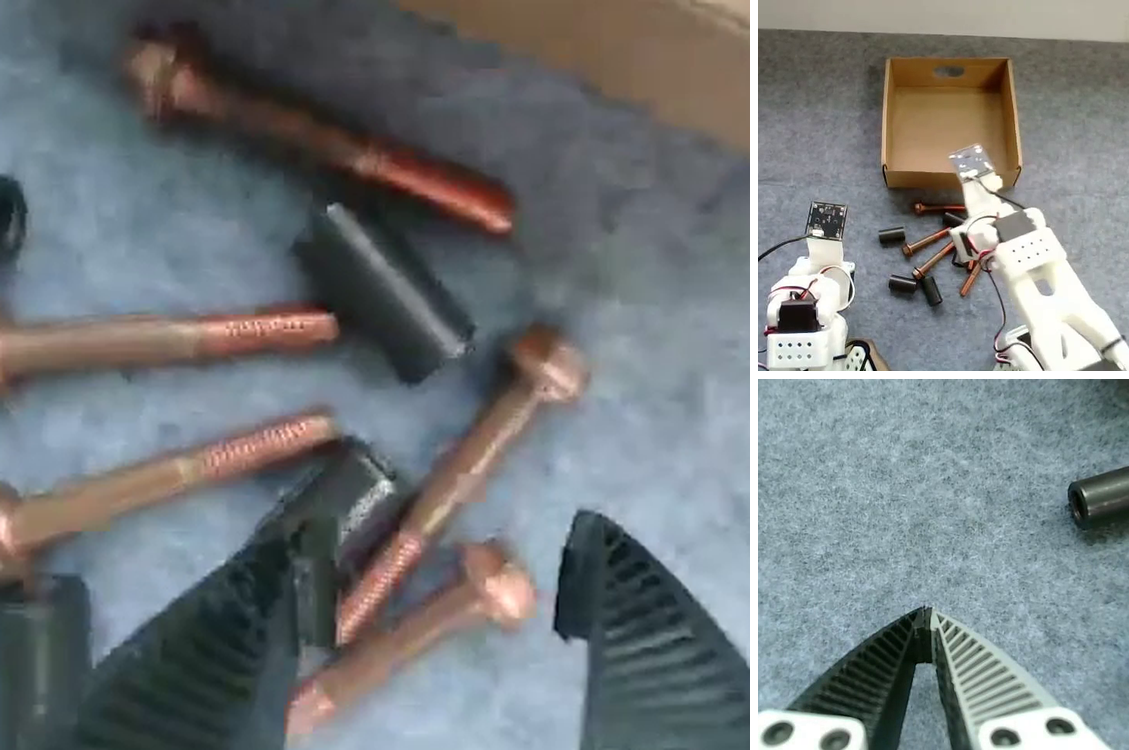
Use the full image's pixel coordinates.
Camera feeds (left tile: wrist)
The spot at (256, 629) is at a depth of 100 millimeters.
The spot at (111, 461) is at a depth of 168 millimeters.
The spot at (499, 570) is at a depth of 150 millimeters.
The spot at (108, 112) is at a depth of 160 millimeters.
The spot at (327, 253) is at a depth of 147 millimeters.
